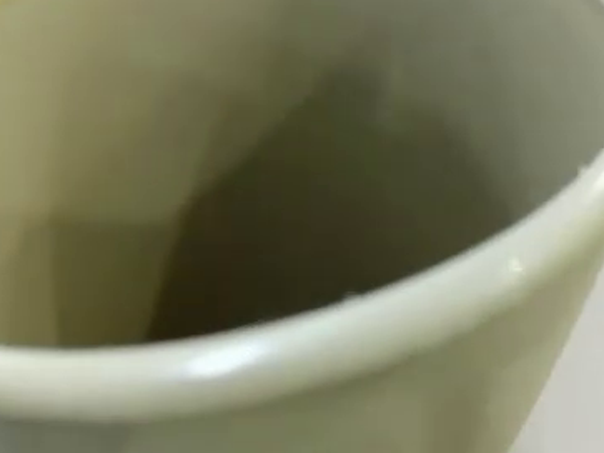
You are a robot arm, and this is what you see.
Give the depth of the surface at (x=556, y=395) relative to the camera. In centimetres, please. 18.7 centimetres
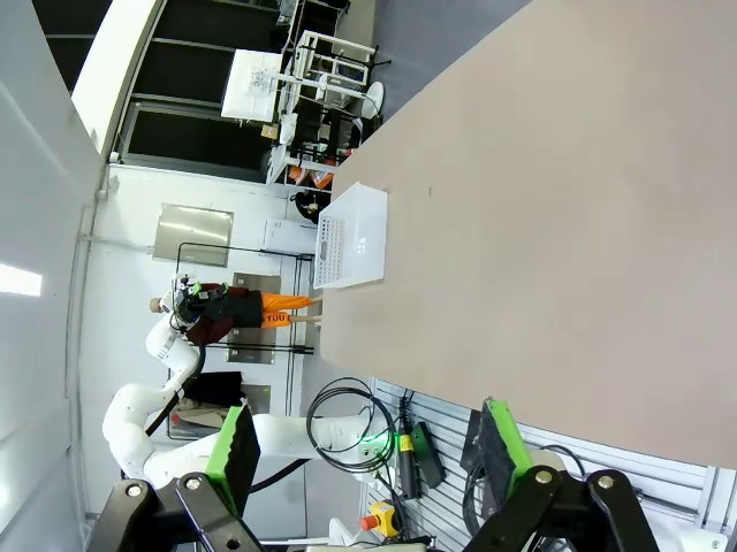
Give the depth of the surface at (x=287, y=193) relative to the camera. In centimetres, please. 443.0 centimetres
